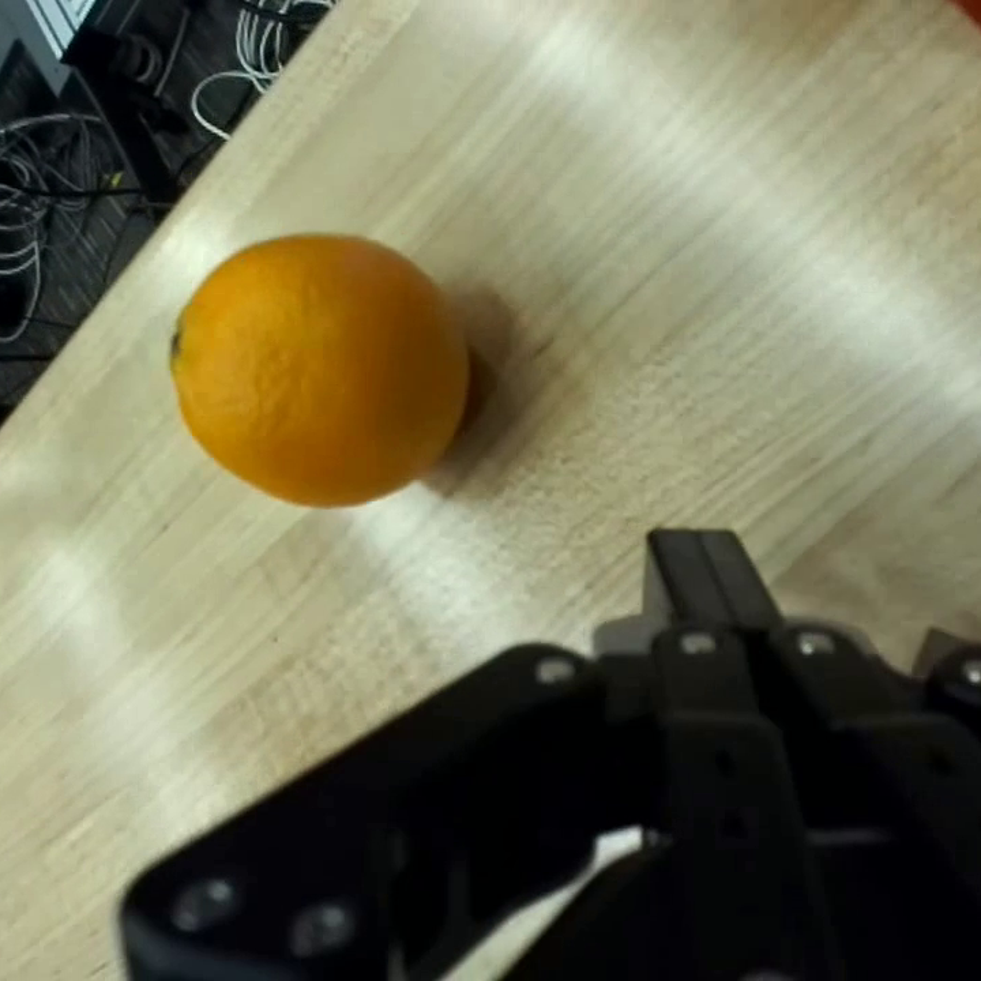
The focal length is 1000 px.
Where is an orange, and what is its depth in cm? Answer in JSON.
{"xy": [323, 369], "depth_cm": 17.4}
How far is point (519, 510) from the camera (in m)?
0.21
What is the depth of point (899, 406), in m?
0.17
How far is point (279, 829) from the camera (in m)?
0.09
